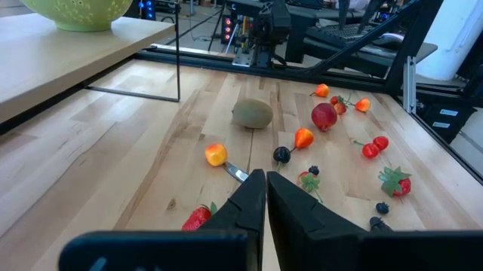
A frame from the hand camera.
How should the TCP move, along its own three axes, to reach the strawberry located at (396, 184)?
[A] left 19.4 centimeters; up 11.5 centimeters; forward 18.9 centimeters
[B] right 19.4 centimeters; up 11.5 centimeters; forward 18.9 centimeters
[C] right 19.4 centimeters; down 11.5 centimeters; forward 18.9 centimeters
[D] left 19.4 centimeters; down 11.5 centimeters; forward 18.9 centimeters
[C] right 19.4 centimeters; down 11.5 centimeters; forward 18.9 centimeters
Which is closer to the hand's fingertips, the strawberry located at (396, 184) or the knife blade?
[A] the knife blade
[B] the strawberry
[A] the knife blade
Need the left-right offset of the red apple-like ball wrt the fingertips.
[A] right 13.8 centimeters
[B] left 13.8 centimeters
[A] right 13.8 centimeters
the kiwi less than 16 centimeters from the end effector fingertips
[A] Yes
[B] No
[B] No
